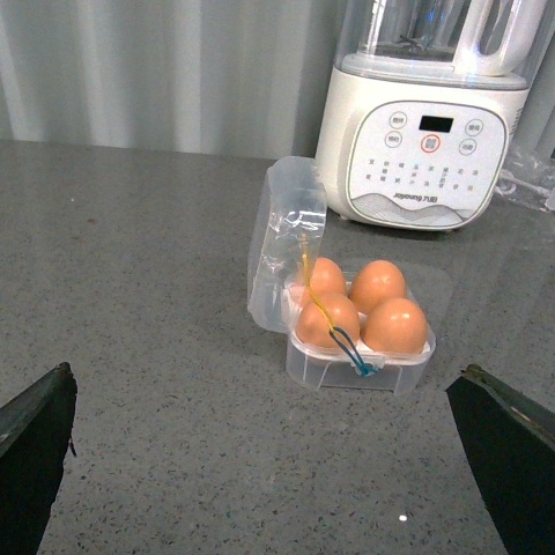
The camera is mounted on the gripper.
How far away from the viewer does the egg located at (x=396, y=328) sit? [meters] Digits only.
0.300
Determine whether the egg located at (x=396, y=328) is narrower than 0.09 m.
yes
